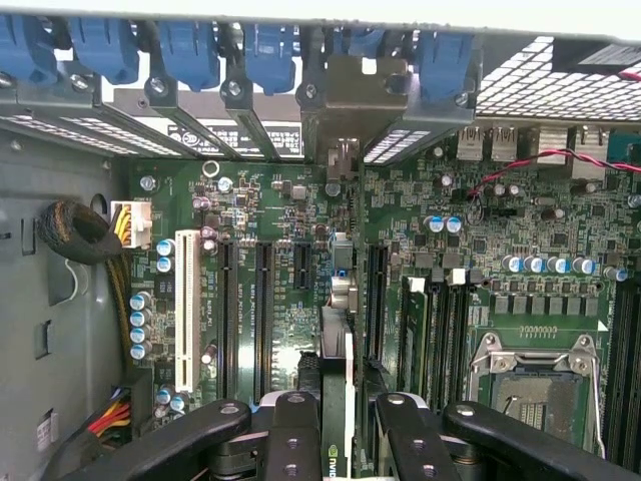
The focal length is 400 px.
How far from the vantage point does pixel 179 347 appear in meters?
0.208

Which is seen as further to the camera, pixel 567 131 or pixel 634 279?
pixel 634 279

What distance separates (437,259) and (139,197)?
16.6cm

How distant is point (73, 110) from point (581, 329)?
263 mm

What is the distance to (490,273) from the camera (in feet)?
0.726

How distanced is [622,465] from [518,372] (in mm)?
86

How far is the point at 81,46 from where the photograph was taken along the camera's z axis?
0.295 ft

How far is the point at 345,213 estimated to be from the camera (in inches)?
8.54

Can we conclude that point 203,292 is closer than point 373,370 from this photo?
No

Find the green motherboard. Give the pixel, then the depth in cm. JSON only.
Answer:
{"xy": [281, 201], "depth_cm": 21.5}

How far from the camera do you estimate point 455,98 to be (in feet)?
0.347

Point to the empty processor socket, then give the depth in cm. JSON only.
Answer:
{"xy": [530, 387], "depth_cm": 22.6}

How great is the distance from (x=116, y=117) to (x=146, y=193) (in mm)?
97

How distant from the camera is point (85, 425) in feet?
0.579

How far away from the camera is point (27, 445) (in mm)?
152

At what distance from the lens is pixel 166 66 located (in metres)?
0.092

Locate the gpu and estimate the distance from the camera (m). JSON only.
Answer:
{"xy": [336, 387], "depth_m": 0.130}

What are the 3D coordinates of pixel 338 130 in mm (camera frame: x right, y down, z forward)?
(6, -38, 131)

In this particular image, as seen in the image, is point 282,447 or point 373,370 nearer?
point 282,447

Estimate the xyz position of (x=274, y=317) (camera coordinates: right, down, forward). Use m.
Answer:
(-0.025, 0.040, 0.220)
